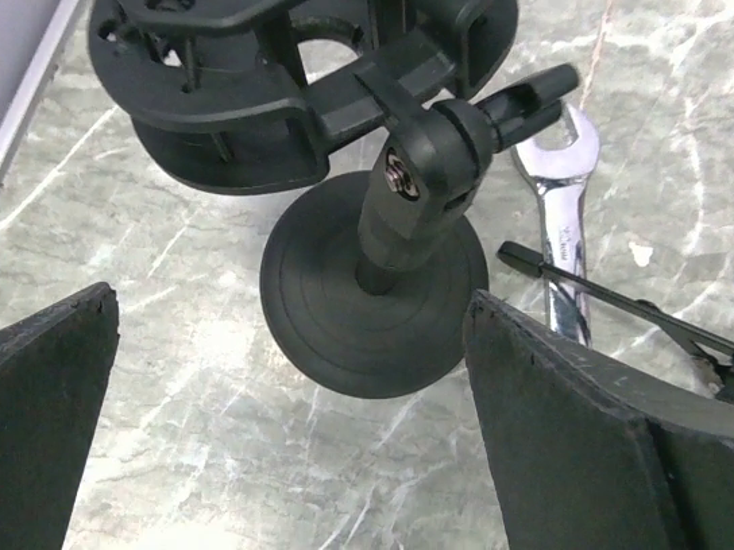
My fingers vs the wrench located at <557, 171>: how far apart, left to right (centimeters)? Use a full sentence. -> The left/right gap between the gripper fingers and the wrench located at <557, 171> measures 12.7 cm right.
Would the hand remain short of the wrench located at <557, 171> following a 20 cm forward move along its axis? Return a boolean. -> False
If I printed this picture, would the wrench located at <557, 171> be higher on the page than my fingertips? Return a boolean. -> True.
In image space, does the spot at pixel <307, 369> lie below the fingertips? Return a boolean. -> True.
